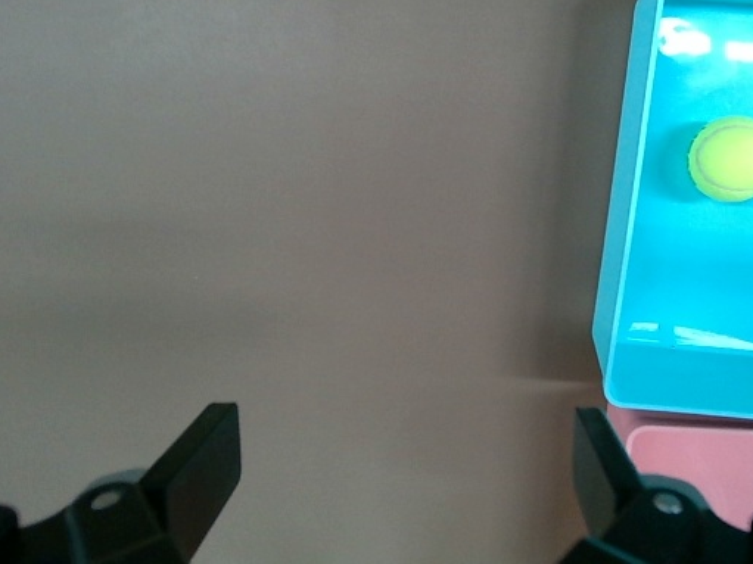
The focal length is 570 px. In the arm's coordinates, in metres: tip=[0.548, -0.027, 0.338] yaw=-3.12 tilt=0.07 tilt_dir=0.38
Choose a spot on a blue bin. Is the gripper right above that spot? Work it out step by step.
Blue bin: at (622, 256)
Spot straight below the gripper: (456, 228)
Gap right in the image ≈ 0.119 m
Gap up in the image ≈ -0.006 m
Image right, in the arm's axes = (cos(yaw), sin(yaw)) = (cos(-3.12), sin(-3.12)) = (-1.000, -0.022)
Image up, in the arm's axes = (-sin(yaw), cos(yaw)) = (0.022, -1.000)
Move = gap right · image right + gap up · image up = 0.119 · (-1.000, -0.022) + (-0.006) · (0.022, -1.000) = (-0.119, 0.003) m
New position = tip + move = (0.548, -0.027) + (-0.119, 0.003) = (0.429, -0.024) m
Length of the move = √((-0.119)² + 0.003²) = 0.119 m
Lined up (within 0.02 m)? 0.119 ≥ 0.02, so no
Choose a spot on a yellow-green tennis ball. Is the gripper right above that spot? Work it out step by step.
Yellow-green tennis ball: at (736, 159)
Spot straight below the gripper: (456, 228)
Gap right in the image ≈ 0.208 m
Gap up in the image ≈ 0.060 m
Image right, in the arm's axes = (cos(yaw), sin(yaw)) = (cos(-3.12), sin(-3.12)) = (-1.000, -0.022)
Image up, in the arm's axes = (-sin(yaw), cos(yaw)) = (0.022, -1.000)
Move = gap right · image right + gap up · image up = 0.208 · (-1.000, -0.022) + 0.060 · (0.022, -1.000) = (-0.207, -0.065) m
New position = tip + move = (0.548, -0.027) + (-0.207, -0.065) = (0.341, -0.092) m
Length of the move = √((-0.207)² + (-0.065)²) = 0.217 m
Lined up (within 0.02 m)? 0.217 ≥ 0.02, so no
